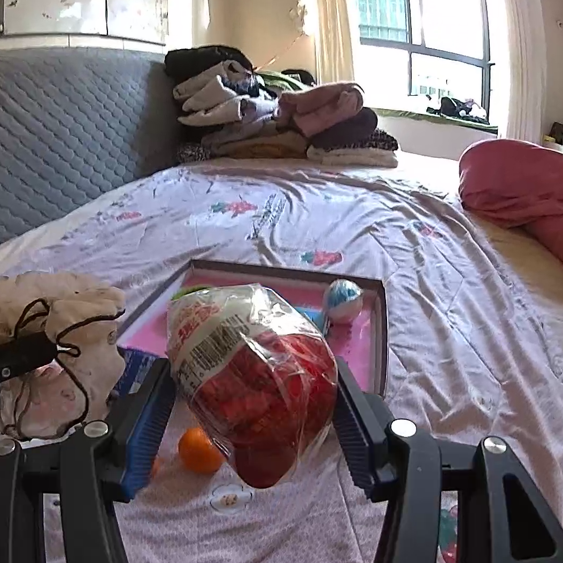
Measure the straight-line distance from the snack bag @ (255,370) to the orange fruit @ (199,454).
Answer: 18.8 centimetres
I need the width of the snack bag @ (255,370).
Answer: 4.8 centimetres
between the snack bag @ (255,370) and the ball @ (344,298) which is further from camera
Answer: the ball
